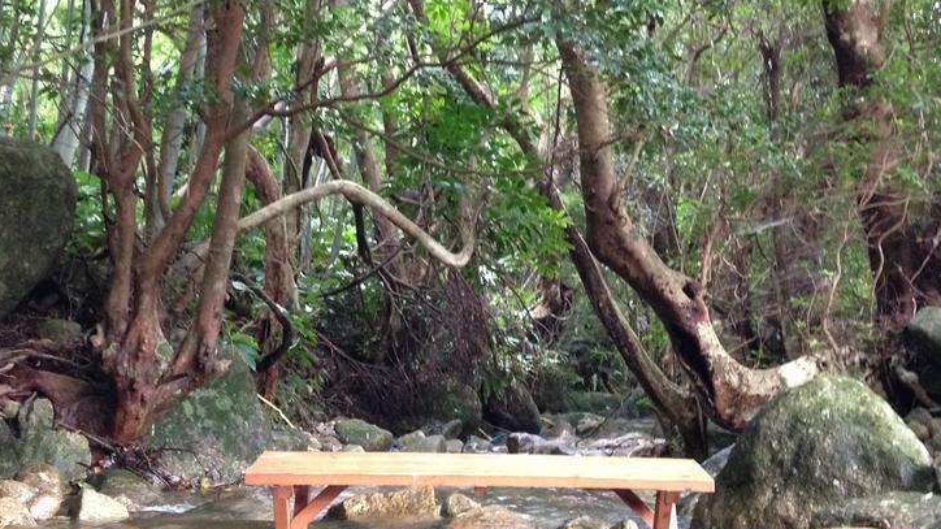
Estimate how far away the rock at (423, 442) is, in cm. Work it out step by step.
Endpoints: (396, 440), (444, 442)
Physical size ≈ 40.1 cm
Size in the image = √((444 − 396)² + (442 − 440)²) = 48 px
Focal length ≈ 1050 px
Distance = focal length × physical size / size in the image = 1050 × 40.1 / 48 = 877.2 cm
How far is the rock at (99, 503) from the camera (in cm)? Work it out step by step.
Endpoints: (75, 511), (130, 511)
Physical size ≈ 30.3 cm
Size in the image = 130 − 75 = 55 px
Distance = focal length × physical size / size in the image = 1050 × 30.3 / 55 = 578.5 cm
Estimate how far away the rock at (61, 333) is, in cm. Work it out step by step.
Endpoints: (38, 329), (84, 337)
Physical size ≈ 32.6 cm
Size in the image = √((84 − 38)² + (337 − 329)²) = 47 px
Distance = focal length × physical size / size in the image = 1050 × 32.6 / 47 = 728.3 cm
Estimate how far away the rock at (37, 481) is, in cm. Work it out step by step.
Endpoints: (17, 476), (63, 485)
Physical size ≈ 27.8 cm
Size in the image = √((63 − 17)² + (485 − 476)²) = 47 px
Distance = focal length × physical size / size in the image = 1050 × 27.8 / 47 = 621.1 cm
